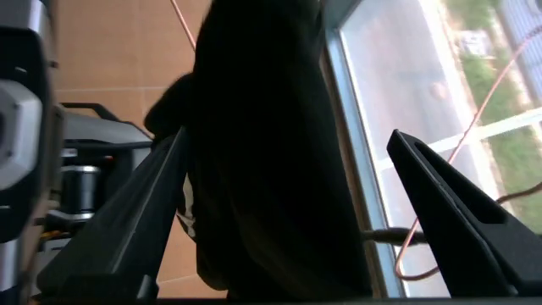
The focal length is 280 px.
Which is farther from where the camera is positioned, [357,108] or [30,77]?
[357,108]

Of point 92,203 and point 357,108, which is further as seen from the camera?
point 357,108

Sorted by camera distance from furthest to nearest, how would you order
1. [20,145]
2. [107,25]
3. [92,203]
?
[107,25]
[92,203]
[20,145]

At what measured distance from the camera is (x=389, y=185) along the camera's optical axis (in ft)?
4.405

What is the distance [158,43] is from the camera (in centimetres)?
125.2

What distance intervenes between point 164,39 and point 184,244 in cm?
92.3

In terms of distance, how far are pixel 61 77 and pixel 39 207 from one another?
1012mm

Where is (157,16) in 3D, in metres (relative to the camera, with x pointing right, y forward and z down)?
(-0.527, 1.280, -0.638)

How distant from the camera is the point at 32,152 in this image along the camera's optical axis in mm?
344

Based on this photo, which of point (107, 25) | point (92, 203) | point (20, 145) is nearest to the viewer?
point (20, 145)

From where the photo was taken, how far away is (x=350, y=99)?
1.422 metres

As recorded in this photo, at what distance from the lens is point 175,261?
109.7 cm

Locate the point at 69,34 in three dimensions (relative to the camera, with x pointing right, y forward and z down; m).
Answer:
(-0.847, 1.147, -0.499)

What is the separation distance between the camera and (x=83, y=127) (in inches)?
33.92

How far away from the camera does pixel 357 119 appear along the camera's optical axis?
4.644 feet

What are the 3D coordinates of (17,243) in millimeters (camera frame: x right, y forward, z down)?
(-277, 298, 101)

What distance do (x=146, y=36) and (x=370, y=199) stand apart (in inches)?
51.38

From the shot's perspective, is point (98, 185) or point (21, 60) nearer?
point (21, 60)

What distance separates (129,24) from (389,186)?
144.1cm

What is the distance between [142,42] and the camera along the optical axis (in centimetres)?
123.2

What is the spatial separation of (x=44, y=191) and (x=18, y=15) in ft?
0.754

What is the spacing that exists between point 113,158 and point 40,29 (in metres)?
0.602

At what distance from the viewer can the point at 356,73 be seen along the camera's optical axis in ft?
4.701
